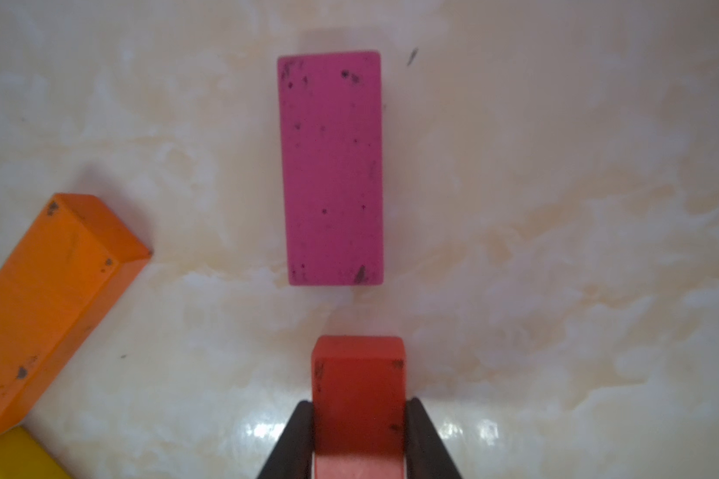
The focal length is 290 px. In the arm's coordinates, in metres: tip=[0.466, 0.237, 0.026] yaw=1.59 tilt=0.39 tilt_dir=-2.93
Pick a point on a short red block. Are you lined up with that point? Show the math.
Short red block: pixel (359, 381)
Going straight down, the gripper lands at: (354, 417)
Gap right in the picture ≈ 0.002 m
Gap up in the picture ≈ 0.015 m
Picture right, in the arm's axes = (cos(yaw), sin(yaw)) = (cos(1.59), sin(1.59)) = (-0.019, 1.000)
Picture up, in the arm's axes = (-sin(yaw), cos(yaw)) = (-1.000, -0.019)
Move = gap right · picture right + gap up · picture up = 0.002 · (-0.019, 1.000) + 0.015 · (-1.000, -0.019) = (-0.015, 0.002) m
New position = tip + move = (0.466, 0.237) + (-0.015, 0.002) = (0.451, 0.239) m
Distance to move = √((-0.015)² + 0.002²) = 0.015 m
Lined up (within 0.02 m)? 0.015 < 0.02, so yes
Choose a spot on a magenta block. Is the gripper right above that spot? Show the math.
Magenta block: pixel (332, 168)
Going straight down, the gripper lands at: (354, 417)
Gap right in the picture ≈ -0.006 m
Gap up in the picture ≈ 0.073 m
Picture right, in the arm's axes = (cos(yaw), sin(yaw)) = (cos(1.59), sin(1.59)) = (-0.019, 1.000)
Picture up, in the arm's axes = (-sin(yaw), cos(yaw)) = (-1.000, -0.019)
Move = gap right · picture right + gap up · picture up = -0.006 · (-0.019, 1.000) + 0.073 · (-1.000, -0.019) = (-0.073, -0.007) m
New position = tip + move = (0.466, 0.237) + (-0.073, -0.007) = (0.393, 0.230) m
Distance to move = √((-0.073)² + (-0.007)²) = 0.073 m
Lined up (within 0.02 m)? 0.073 ≥ 0.02, so no
